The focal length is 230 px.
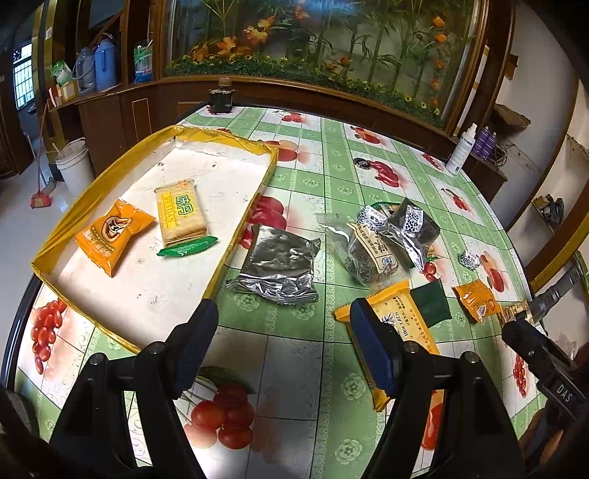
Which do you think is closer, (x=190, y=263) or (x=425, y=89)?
(x=190, y=263)

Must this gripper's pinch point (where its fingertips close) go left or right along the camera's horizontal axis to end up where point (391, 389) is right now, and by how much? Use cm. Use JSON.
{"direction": "right", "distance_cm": 3.8}

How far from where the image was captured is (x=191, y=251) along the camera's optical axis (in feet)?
0.67

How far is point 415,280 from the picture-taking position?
0.758 ft

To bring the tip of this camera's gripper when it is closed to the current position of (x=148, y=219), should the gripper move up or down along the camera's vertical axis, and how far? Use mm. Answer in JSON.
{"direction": "up", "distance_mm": 59}

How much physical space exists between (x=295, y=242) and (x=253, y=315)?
7.7 cm

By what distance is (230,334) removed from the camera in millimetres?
168

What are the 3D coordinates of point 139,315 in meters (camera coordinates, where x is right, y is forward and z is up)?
(-0.123, 0.158, -0.063)

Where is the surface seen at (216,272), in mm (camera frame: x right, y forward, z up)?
(-50, 163, -23)

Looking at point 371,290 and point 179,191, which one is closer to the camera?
point 371,290

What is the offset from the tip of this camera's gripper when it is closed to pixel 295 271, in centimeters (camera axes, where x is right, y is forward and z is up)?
(1.0, 5.8, 1.0)

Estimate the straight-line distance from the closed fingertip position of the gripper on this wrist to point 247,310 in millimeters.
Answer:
67

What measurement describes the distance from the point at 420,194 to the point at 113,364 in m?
0.47

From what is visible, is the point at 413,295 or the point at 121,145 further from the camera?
the point at 121,145

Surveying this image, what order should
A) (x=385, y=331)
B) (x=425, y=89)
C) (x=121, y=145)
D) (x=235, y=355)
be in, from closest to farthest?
(x=385, y=331), (x=235, y=355), (x=425, y=89), (x=121, y=145)

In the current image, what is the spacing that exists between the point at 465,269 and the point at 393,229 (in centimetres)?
16.6

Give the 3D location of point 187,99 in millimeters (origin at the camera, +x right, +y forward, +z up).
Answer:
(-542, 1026, 807)

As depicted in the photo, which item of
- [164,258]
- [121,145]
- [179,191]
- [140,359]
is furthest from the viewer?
[121,145]

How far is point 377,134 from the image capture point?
536 millimetres

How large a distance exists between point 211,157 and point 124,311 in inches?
9.90

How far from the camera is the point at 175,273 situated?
0.19 metres

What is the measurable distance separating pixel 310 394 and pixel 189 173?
300mm

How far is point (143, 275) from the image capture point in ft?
0.60

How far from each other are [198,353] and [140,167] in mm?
287

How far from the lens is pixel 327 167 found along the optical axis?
1.180 ft

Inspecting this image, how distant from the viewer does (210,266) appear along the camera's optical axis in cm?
20.3

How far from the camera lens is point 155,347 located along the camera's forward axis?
0.226 ft
